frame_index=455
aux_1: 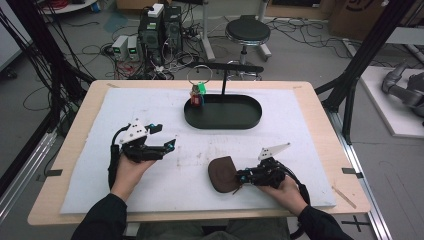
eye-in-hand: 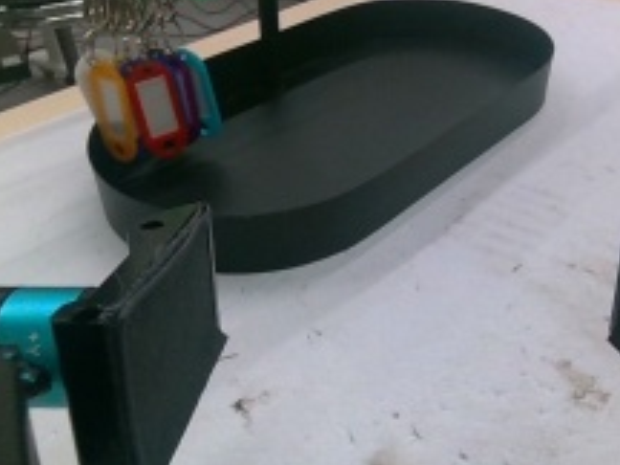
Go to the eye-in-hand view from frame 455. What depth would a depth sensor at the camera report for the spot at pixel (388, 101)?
Estimated at 38.3 centimetres.
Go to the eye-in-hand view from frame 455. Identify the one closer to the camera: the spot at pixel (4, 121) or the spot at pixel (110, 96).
The spot at pixel (110, 96) is nearer.
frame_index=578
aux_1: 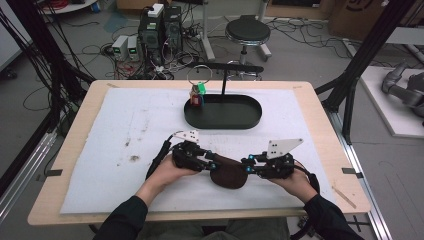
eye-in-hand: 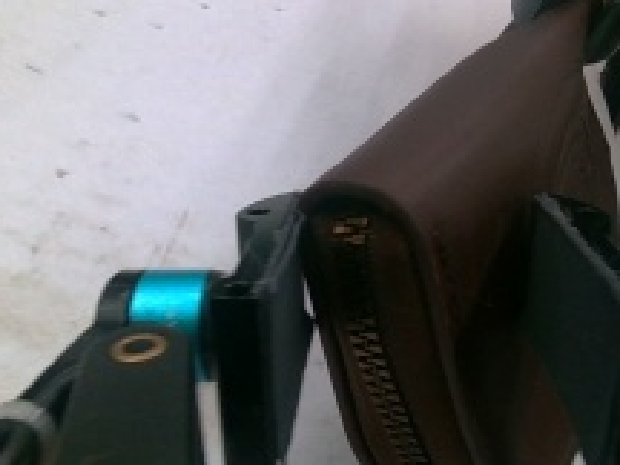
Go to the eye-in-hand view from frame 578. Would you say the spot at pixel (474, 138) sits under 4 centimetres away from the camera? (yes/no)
No
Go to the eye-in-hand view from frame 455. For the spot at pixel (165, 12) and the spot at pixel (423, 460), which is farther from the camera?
The spot at pixel (165, 12) is the farther one.
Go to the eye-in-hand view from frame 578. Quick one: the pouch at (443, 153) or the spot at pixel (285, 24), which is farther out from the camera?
The spot at pixel (285, 24), it's more distant.
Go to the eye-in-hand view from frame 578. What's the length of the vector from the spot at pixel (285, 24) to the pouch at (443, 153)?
Estimated: 18.7 centimetres.
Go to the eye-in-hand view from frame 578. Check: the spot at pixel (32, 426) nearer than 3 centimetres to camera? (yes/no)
No
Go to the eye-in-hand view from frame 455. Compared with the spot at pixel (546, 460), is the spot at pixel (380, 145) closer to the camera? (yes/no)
No
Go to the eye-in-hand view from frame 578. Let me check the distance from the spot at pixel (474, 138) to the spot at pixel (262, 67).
It's about 15.1 centimetres.
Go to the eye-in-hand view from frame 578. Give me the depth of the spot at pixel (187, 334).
Its depth is about 7.6 centimetres.
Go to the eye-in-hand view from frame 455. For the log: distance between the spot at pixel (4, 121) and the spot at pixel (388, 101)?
They're about 25.3 centimetres apart.
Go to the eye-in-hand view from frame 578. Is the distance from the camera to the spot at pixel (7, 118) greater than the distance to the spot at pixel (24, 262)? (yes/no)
Yes
